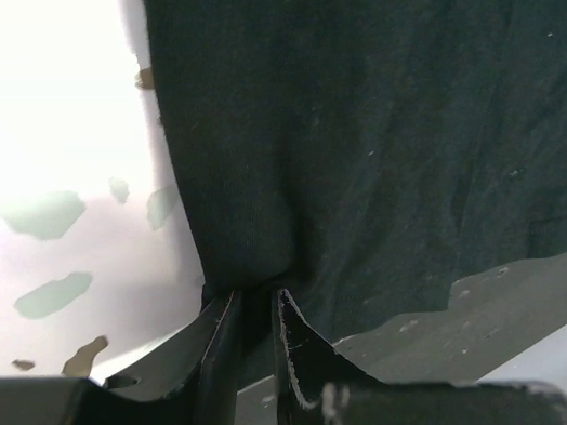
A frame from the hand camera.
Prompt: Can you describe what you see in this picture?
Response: A dark piece of fabric lies across a pale surface with blotchy patches, and the dark gripper fingers are at the bottom edge.

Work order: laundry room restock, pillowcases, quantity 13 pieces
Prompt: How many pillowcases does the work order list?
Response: 13 pieces

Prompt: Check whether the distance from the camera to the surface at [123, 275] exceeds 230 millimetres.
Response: No

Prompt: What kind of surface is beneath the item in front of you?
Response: It is a pale, whitish surface with scattered grey-green and brown patches.

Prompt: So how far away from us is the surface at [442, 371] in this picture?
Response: About 254 millimetres

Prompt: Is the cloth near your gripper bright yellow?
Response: No, the cloth is very dark, close to black.

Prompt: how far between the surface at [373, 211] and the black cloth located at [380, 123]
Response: About 35 millimetres

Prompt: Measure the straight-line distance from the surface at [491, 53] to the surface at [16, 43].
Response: About 145 millimetres

